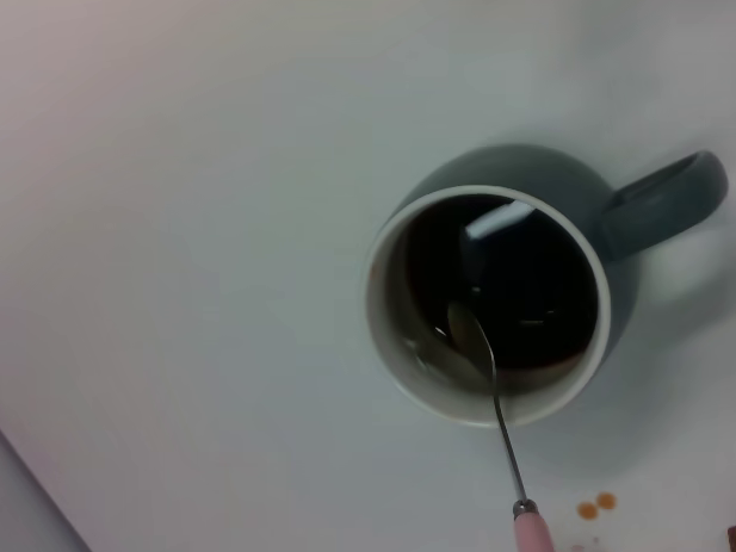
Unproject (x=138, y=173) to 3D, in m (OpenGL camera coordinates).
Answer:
(-0.113, 0.051, -0.359)

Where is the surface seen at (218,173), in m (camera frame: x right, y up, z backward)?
(-0.070, 0.049, -0.344)

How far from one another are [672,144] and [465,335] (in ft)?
0.340

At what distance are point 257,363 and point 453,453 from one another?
0.106m

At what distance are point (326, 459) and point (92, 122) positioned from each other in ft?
0.667

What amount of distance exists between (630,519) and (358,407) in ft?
0.423

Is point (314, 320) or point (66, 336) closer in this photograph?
point (314, 320)

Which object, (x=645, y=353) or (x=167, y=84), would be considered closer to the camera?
(x=645, y=353)

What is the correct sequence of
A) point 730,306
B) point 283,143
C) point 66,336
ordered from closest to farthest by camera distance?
point 730,306 → point 283,143 → point 66,336

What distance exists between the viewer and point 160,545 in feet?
1.362

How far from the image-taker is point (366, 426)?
0.350 m

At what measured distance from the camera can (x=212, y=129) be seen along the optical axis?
339mm

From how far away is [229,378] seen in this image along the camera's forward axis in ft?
1.214

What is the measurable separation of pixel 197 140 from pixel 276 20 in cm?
6.8

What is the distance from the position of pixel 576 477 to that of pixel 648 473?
0.096ft

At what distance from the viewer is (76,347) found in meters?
0.400

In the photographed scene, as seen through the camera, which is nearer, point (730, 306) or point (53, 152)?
point (730, 306)

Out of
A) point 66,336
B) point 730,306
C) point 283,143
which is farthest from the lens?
point 66,336

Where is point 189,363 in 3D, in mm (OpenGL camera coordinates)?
(-93, -45, -377)

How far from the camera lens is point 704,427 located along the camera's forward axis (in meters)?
0.294

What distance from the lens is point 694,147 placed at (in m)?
0.269

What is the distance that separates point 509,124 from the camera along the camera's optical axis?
292 millimetres

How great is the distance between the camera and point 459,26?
0.289m
